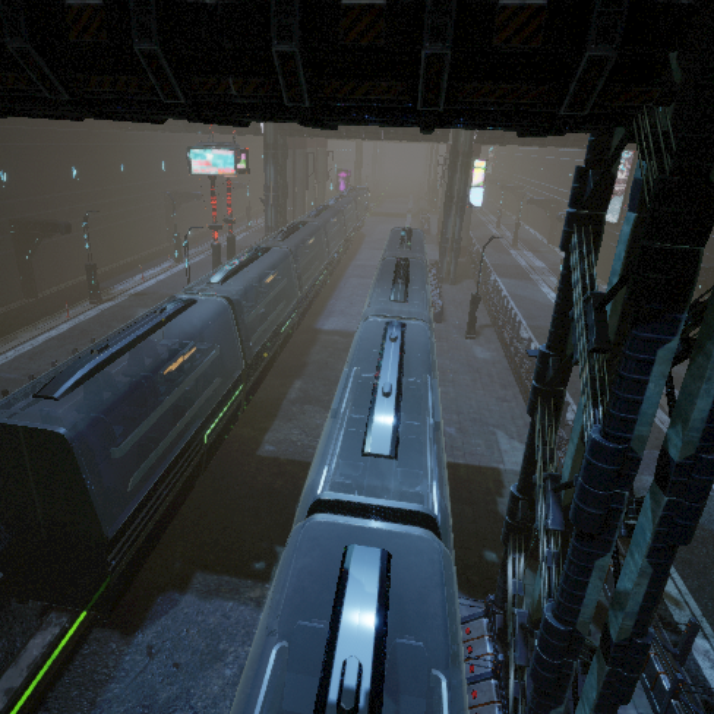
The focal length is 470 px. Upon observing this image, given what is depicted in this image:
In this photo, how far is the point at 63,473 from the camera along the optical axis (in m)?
9.02

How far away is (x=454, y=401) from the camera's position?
19.8m

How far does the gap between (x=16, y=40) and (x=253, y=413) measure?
16.9 meters

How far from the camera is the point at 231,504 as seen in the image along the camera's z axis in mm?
15347

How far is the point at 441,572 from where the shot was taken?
23.2ft

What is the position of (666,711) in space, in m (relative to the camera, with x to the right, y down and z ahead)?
(5.60, 6.38, 9.39)

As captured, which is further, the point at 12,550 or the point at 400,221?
the point at 400,221

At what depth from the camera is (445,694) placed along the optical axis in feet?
20.3

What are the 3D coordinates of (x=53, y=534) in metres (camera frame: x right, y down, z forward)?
(-6.24, 3.61, 9.76)

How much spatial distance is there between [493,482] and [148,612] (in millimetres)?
10313

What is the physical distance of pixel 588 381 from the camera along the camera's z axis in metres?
6.29

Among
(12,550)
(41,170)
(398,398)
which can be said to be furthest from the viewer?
(41,170)

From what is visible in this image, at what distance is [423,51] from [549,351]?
5626 mm

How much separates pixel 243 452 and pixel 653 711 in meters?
13.0

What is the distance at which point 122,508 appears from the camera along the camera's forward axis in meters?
11.5

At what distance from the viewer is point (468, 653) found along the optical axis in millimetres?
9974

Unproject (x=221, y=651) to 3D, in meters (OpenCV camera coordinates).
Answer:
(-3.10, 6.65, 11.25)

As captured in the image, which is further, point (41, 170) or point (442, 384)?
point (41, 170)

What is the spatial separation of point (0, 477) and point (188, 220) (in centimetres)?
4377

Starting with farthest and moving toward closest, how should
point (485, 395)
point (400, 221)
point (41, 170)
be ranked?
point (400, 221) → point (41, 170) → point (485, 395)

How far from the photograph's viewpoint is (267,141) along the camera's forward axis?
32.4 m

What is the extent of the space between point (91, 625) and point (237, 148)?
886 inches

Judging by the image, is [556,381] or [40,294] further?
[40,294]
